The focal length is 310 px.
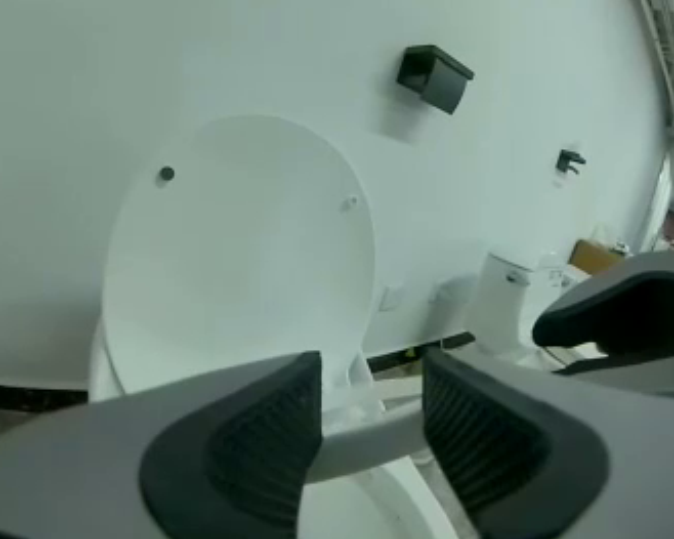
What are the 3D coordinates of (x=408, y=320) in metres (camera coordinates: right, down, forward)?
(0.275, 0.205, 1.201)

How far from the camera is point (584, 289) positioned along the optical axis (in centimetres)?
14.7

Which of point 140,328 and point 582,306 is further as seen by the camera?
point 140,328

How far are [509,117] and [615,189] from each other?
2017 mm

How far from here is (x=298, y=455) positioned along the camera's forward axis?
0.108 meters

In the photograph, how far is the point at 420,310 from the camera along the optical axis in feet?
3.975

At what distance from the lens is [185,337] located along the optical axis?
0.394 m

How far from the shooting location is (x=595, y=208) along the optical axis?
1.826m

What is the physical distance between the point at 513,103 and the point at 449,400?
3.950 feet

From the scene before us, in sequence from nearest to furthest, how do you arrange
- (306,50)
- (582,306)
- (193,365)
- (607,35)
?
(582,306), (193,365), (306,50), (607,35)

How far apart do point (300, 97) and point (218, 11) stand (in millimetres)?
246

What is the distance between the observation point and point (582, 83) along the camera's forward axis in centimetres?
107.4

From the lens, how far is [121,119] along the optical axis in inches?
18.95

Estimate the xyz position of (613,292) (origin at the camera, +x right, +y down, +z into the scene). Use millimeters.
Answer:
(150, 20, 134)

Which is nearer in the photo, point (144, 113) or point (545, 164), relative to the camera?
point (144, 113)

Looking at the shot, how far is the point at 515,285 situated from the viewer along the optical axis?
2.978 feet

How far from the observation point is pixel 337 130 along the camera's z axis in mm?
685

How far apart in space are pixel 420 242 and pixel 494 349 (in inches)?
18.45

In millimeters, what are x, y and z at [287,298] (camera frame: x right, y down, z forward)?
(-72, 42, 461)

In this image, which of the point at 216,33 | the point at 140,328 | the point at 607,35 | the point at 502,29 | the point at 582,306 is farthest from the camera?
the point at 607,35

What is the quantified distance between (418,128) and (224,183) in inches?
24.96

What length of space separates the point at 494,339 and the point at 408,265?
40.6cm

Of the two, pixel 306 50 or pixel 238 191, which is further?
pixel 306 50
